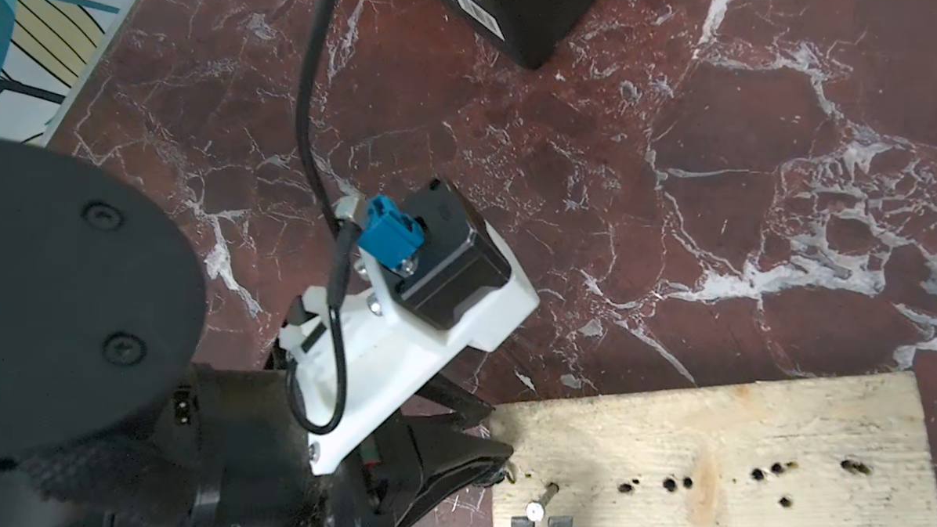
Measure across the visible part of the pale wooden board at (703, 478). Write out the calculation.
True span ≈ 19.6 cm
Edges: (498, 485), (933, 471)
Span in pixels = √((933 - 498)² + (485 - 471)²) = 435 px
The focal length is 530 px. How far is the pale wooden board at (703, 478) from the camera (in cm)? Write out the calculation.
Depth = focal length · true span / span in pixels = 530 · 19.6 / 435 = 23.9 cm
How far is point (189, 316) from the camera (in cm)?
10.5
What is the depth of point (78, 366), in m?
0.090
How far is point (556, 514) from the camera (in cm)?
26.0
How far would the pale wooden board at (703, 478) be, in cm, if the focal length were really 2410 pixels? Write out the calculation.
Depth = focal length · true span / span in pixels = 2410 · 19.6 / 435 = 108.6 cm
